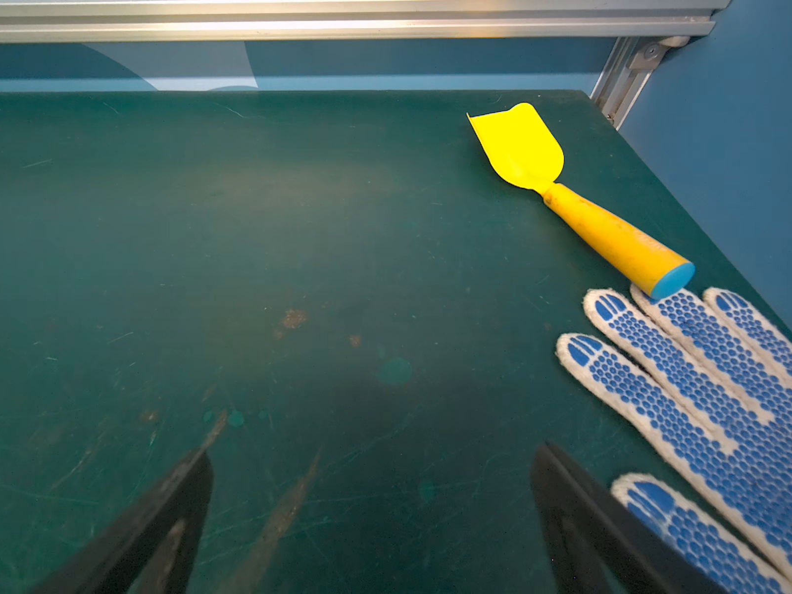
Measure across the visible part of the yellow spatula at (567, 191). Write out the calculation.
True size ≈ 19.4 cm
Edge pixels: (489, 114), (671, 294)
Size in pixels = √((671 − 489)² + (294 − 114)²) = 256 px
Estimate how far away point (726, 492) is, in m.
0.153
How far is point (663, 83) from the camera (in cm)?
35.2
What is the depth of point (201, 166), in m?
0.307
